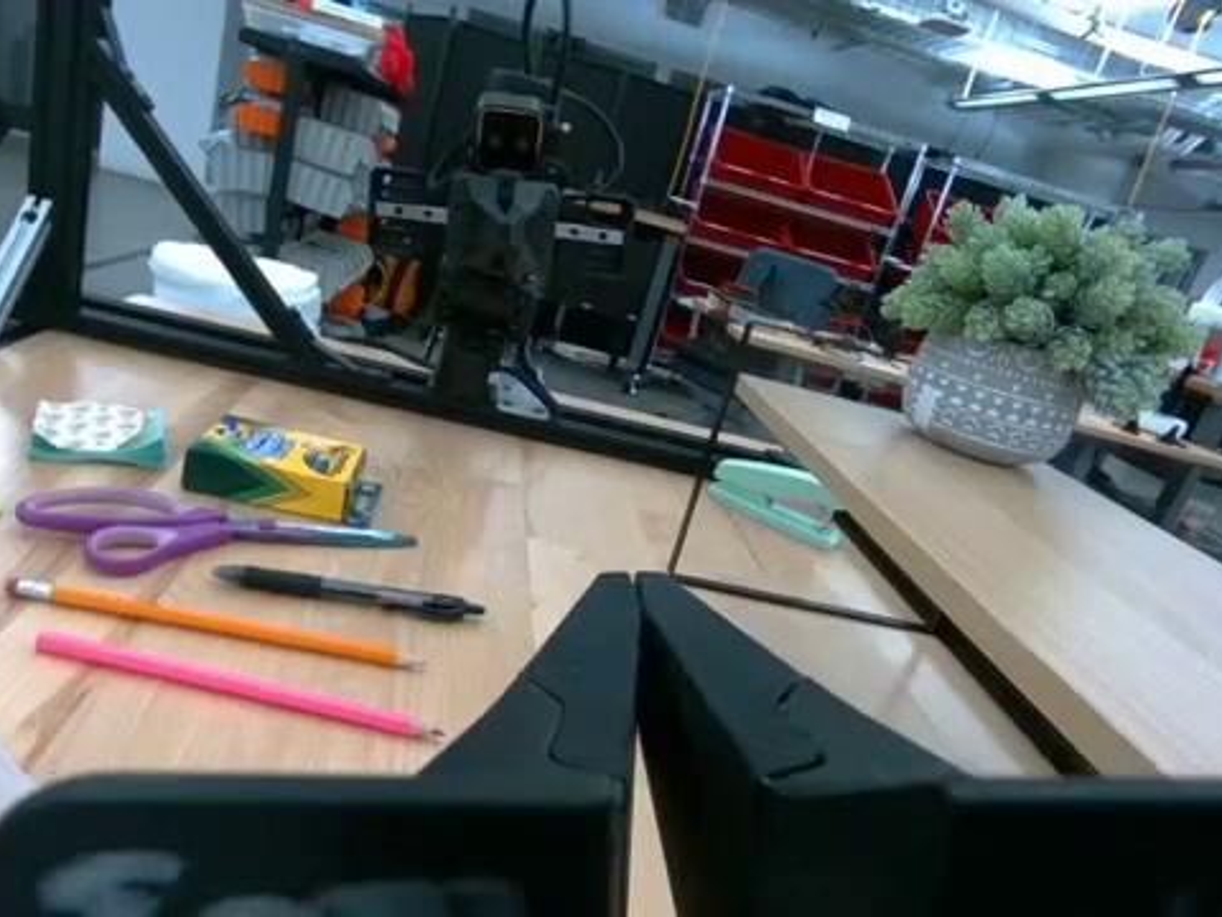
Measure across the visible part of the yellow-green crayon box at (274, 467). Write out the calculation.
Real span ≈ 12.4 cm
Edge pixels: (190, 448), (376, 490)
Span in the image = √((376 − 190)² + (490 − 448)²) = 191 px
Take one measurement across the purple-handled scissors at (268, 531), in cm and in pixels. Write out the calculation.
Real span ≈ 17.1 cm
Edge pixels: (59, 531), (385, 531)
Span in the image = 385 − 59 = 326 px
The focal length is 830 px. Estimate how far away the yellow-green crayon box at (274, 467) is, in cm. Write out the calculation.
Distance = focal length × real span ÷ span in the image = 830 × 12.4 ÷ 191 = 53.9 cm
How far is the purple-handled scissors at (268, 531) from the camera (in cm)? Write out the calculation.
Distance = focal length × real span ÷ span in the image = 830 × 17.1 ÷ 326 = 43.5 cm
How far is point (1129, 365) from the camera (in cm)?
41.3
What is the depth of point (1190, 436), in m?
2.752
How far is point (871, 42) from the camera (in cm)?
448.2
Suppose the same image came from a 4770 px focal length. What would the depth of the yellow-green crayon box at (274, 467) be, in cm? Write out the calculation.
Distance = focal length × real span ÷ span in the image = 4770 × 12.4 ÷ 191 = 309.7 cm
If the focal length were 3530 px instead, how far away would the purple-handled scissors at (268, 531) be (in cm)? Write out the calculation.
Distance = focal length × real span ÷ span in the image = 3530 × 17.1 ÷ 326 = 185.2 cm
